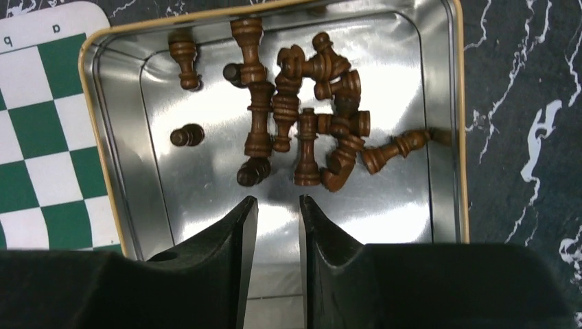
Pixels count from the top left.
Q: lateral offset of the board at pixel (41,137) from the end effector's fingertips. Left: 17.2 cm
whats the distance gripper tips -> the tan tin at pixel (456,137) Approx. 9.4 cm
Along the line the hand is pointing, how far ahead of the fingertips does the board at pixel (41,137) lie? Approx. 7.3 cm
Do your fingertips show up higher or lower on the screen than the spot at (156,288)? Higher
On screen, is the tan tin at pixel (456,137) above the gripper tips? Yes
